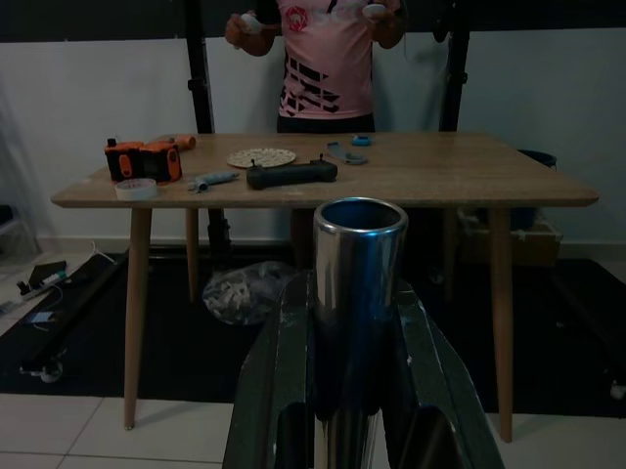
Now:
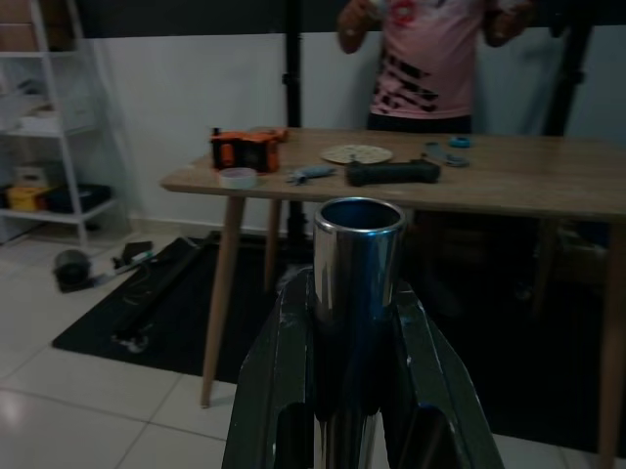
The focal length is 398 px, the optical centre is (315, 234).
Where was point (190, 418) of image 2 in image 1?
[113, 441]
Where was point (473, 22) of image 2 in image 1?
[364, 27]
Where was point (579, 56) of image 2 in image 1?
[461, 57]
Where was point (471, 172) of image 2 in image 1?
[368, 169]
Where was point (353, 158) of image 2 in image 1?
[253, 162]
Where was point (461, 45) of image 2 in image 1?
[354, 49]
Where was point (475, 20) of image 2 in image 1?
[365, 24]
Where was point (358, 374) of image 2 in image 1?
on the gripper
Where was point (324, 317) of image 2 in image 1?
on the gripper
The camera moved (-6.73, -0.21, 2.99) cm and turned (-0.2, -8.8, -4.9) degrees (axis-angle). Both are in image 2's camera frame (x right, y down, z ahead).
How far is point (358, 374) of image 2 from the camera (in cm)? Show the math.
Match in image 1: it moves with the camera, so can't triangulate
Depth by eye ~ 8.2 cm
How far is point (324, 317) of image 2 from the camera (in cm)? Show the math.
Match in image 1: it moves with the camera, so can't triangulate
Depth by eye ~ 7.7 cm
